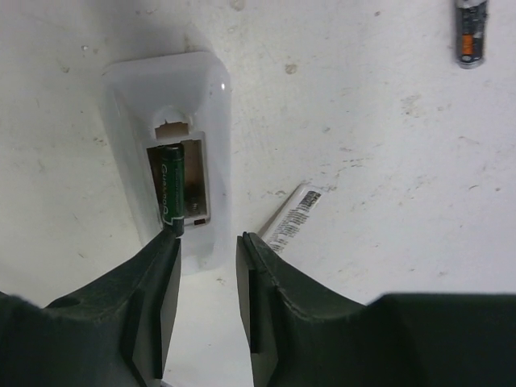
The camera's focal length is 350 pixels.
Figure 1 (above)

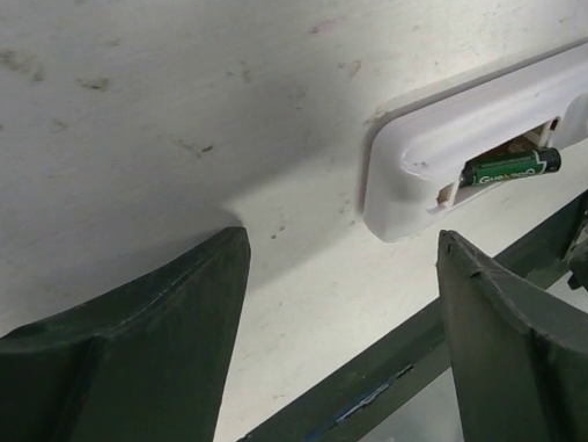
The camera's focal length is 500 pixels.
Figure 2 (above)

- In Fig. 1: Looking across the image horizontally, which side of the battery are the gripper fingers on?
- left
